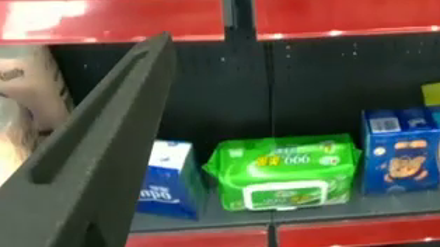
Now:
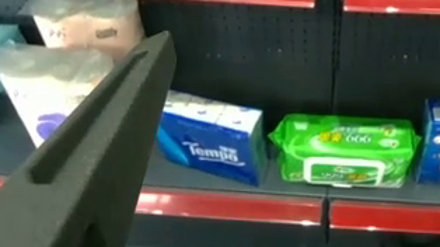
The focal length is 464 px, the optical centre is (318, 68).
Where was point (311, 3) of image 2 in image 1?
[221, 35]
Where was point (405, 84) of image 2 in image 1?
[344, 93]
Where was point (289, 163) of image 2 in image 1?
[228, 193]
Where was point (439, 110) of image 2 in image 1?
[376, 121]
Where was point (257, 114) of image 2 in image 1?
[186, 147]
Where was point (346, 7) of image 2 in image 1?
[260, 36]
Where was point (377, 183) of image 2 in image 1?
[322, 201]
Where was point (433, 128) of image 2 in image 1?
[372, 140]
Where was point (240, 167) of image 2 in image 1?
[175, 204]
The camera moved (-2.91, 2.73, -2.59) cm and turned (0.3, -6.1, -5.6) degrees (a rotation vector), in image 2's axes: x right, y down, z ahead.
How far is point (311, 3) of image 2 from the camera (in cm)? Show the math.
Same point in image 1: (221, 35)
Lens distortion: small
With the camera's turn undone = (221, 35) rotated by (-0.3, 6.1, 5.6) degrees = (275, 31)
Disparity in x = 275 - 311 = -36 px
Pixels from centre = 275 - 318 = -43 px
Depth = (focal length * move right - pixels from centre * move ahead) / disparity = (464 * (-2.91) - (-43) * (-2.59)) / (-36) = (-1350.24 - 111.37) / (-36) = -1461.61 / (-36) = 40.6 cm
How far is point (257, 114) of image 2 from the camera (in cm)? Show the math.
Same point in image 1: (186, 147)
Lens distortion: small
With the camera's turn undone = (186, 147) rotated by (-0.3, 6.1, 5.6) degrees = (231, 137)
Disparity in x = 231 - 257 = -26 px
Pixels from centre = 231 - 318 = -87 px
Depth = (focal length * move right - pixels from centre * move ahead) / disparity = (464 * (-2.91) - (-87) * (-2.59)) / (-26) = (-1350.24 - 225.33) / (-26) = -1575.57 / (-26) = 60.6 cm
